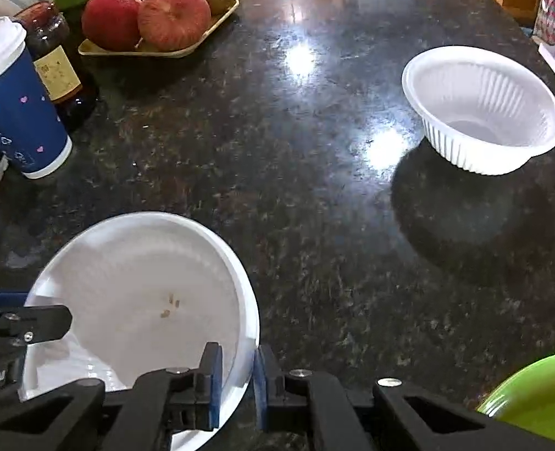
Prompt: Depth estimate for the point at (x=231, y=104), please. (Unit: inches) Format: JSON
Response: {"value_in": 15.0}

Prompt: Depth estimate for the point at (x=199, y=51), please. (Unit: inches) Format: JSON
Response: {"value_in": 17.6}

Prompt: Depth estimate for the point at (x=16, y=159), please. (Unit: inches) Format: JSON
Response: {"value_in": 12.9}

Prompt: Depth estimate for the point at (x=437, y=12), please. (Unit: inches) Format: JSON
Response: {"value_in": 18.3}

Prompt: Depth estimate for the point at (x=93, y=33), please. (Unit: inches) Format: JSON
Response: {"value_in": 16.6}

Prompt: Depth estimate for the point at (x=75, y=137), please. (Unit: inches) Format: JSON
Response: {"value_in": 15.1}

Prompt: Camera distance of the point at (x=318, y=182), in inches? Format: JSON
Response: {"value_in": 12.3}

